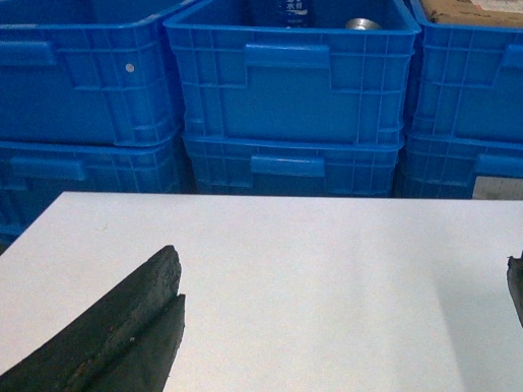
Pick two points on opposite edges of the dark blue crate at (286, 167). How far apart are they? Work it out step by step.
Physical size ≈ 29.6 cm
Opposite edges: (193, 165), (393, 170)
Size in the image = √((393 - 193)² + (170 - 165)²) = 200 px
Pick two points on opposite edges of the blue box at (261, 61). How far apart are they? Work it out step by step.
Physical size ≈ 29.5 cm
Opposite edges: (177, 61), (408, 63)
Size in the image = √((408 - 177)² + (63 - 61)²) = 231 px
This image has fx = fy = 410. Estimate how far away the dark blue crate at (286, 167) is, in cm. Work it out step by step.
Distance = focal length × physical size / size in the image = 410 × 29.6 / 200 = 60.7 cm
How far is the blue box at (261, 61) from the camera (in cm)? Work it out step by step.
Distance = focal length × physical size / size in the image = 410 × 29.5 / 231 = 52.4 cm
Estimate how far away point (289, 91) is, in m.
0.542
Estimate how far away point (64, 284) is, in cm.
43.0
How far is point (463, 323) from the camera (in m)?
0.388
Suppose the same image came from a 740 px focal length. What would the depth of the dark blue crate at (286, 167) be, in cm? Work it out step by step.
Distance = focal length × physical size / size in the image = 740 × 29.6 / 200 = 109.5 cm
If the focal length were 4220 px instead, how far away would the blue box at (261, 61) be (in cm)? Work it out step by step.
Distance = focal length × physical size / size in the image = 4220 × 29.5 / 231 = 538.9 cm
